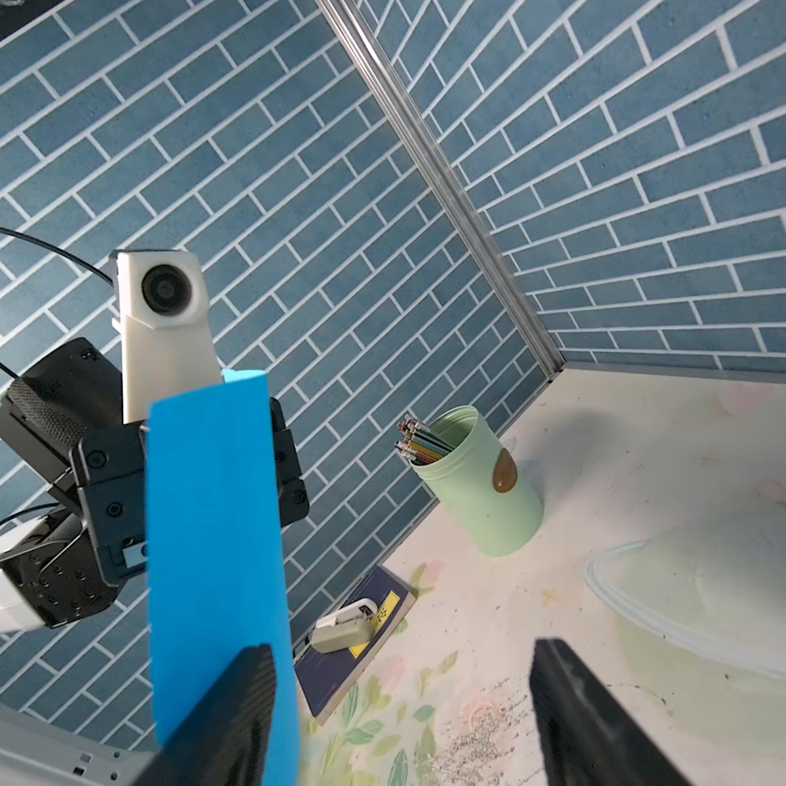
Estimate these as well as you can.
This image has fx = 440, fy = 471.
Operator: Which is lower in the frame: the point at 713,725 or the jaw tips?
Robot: the point at 713,725
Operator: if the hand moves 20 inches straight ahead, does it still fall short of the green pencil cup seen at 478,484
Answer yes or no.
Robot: no
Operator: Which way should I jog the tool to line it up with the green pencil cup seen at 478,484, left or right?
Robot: right
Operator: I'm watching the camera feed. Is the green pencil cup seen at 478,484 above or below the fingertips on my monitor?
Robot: above
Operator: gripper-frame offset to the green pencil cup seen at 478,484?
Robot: right: 3.9 inches, down: 8.7 inches and forward: 14.5 inches
